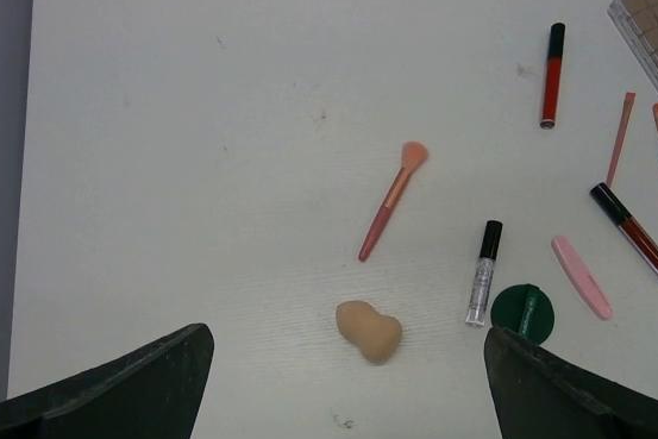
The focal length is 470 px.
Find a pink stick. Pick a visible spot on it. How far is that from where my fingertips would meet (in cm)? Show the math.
Where the fingertips would meet: pixel (347, 334), depth ≈ 14.9 cm
Pink stick: pixel (581, 276), depth ≈ 38.2 cm
Ahead = object depth − fingertip depth = 38.2 − 14.9 = 23.3 cm
Right of the fingertips ≈ 18.4 cm
Down from the fingertips ≈ -2.1 cm
Distance = √(ahead² + right² + down²) = √(23.3² + 18.4² + (-2.1)²) = 29.8 cm
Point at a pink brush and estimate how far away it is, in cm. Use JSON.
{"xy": [392, 199], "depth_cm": 40.0}
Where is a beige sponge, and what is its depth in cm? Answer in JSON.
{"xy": [370, 331], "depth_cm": 35.3}
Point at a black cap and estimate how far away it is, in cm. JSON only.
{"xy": [492, 239], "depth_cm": 38.5}
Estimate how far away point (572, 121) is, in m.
0.417
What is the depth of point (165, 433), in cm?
11.7
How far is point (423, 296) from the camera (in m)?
0.388
